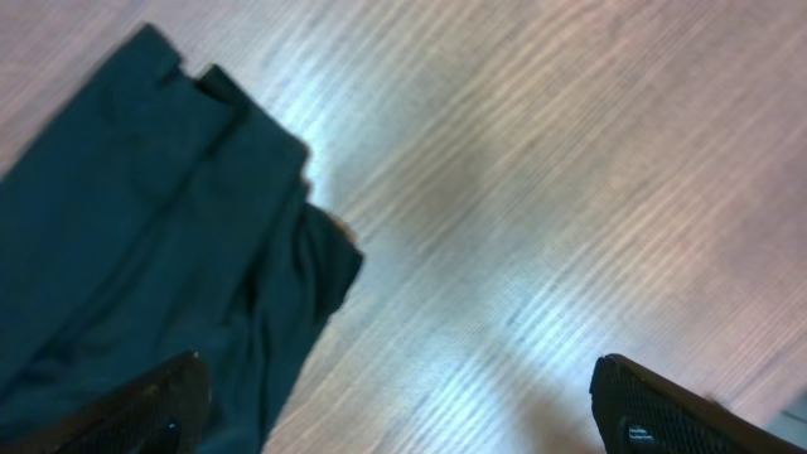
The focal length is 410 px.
The fabric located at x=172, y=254: still ahead of the fingertips after they advance 450 mm in the direction they face? True or false?
false
sideways offset the fabric vs gripper
Roughly is fine.
left by 176 mm
